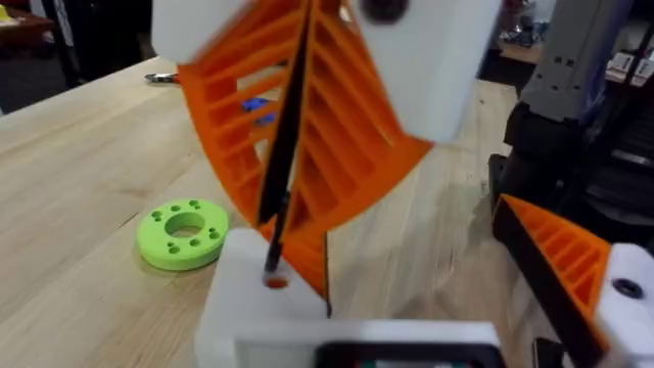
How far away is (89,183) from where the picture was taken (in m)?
0.442

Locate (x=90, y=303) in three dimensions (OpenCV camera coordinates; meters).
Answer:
(-0.198, 0.098, 0.315)

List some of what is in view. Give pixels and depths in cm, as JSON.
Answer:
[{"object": "white holder", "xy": [257, 317], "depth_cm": 11.2}]

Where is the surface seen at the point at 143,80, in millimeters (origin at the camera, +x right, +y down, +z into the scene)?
(-343, -204, 707)

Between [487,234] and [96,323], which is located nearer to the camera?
[96,323]

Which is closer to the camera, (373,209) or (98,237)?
(98,237)

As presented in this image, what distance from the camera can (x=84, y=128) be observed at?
54.4cm

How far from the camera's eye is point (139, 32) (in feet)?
7.863

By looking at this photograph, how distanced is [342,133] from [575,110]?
1.242ft

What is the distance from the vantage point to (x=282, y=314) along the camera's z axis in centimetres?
11.6

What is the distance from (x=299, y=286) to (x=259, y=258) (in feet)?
0.058

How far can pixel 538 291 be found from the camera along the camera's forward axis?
0.608 ft

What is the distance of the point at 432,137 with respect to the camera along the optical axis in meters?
0.105

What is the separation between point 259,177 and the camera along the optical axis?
5.69 inches

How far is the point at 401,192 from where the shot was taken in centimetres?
48.5

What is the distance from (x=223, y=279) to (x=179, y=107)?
577mm

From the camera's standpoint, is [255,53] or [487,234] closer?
[255,53]
